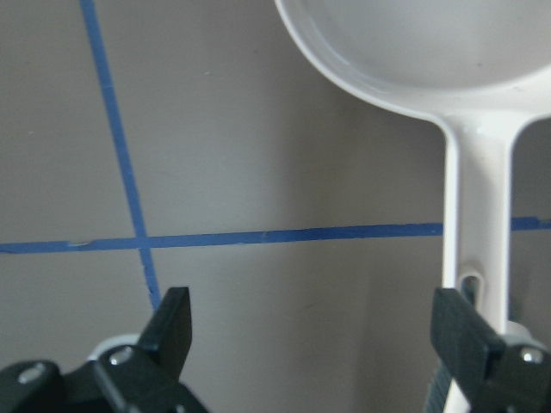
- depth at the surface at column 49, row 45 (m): 0.272
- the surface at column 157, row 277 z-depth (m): 0.313
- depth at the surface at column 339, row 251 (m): 0.291
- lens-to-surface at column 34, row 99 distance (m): 0.284
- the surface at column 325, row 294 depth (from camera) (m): 0.300
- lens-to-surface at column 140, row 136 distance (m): 0.285
